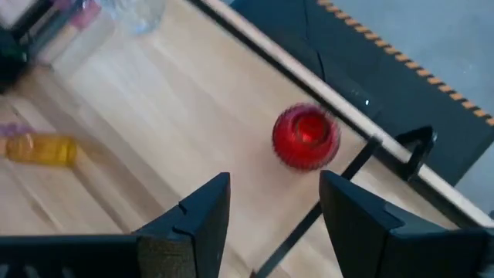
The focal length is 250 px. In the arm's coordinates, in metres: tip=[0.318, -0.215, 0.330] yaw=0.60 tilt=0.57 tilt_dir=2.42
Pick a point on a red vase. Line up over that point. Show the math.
Red vase: pixel (306, 130)
Spot straight below the gripper: (286, 185)
Offset right in the image ≈ 0.018 m
Offset up in the image ≈ 0.039 m
Image right, in the arm's axes = (cos(yaw), sin(yaw)) = (cos(0.60), sin(0.60)) = (0.825, 0.565)
Image up, in the arm's axes = (-sin(yaw), cos(yaw)) = (-0.565, 0.825)
Move = offset right · image right + offset up · image up = 0.018 · (0.825, 0.565) + 0.039 · (-0.565, 0.825) = (-0.007, 0.042) m
New position = tip + move = (0.318, -0.215) + (-0.007, 0.042) = (0.311, -0.173) m
Distance to move = √((-0.007)² + 0.042²) = 0.043 m
Already lined up (within 0.02 m)? 0.043 ≥ 0.02, so no
